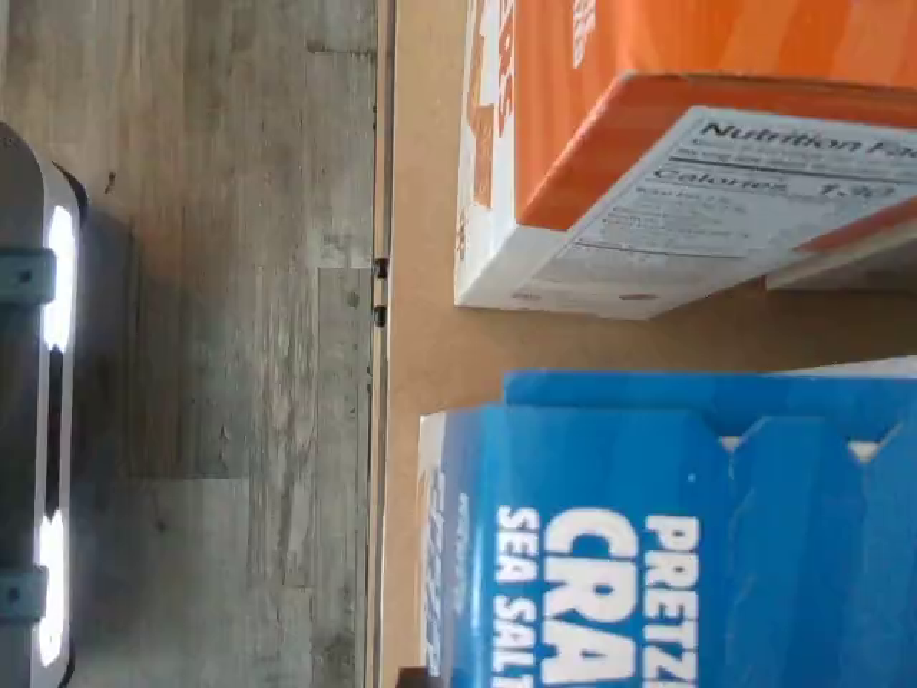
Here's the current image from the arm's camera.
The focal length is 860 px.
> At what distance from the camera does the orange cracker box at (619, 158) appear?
13.7 cm
